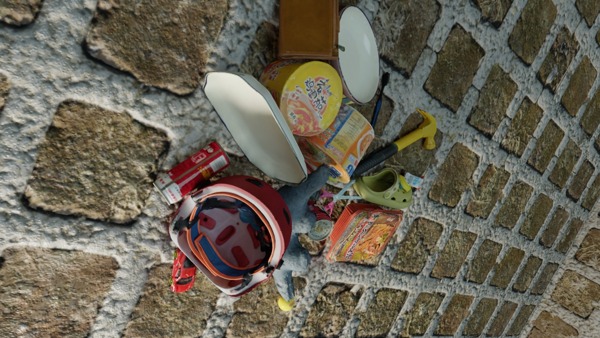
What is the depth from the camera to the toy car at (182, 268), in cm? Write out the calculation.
Opposite edges: (179, 249), (172, 291)
Real span across the view ≈ 8.6 cm
Apparent span = √((179 - 172)² + (291 - 249)²) = 43 px
Focal length ≈ 430 px
Distance = focal length × real span / apparent span = 430 × 8.6 / 43 = 86.0 cm
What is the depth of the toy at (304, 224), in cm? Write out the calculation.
Opposite edges: (317, 168), (288, 301)
Real span across the view ≈ 28.6 cm
Apparent span = √((317 - 288)² + (301 - 168)²) = 136 px
Distance = focal length × real span / apparent span = 430 × 28.6 / 136 = 90.4 cm
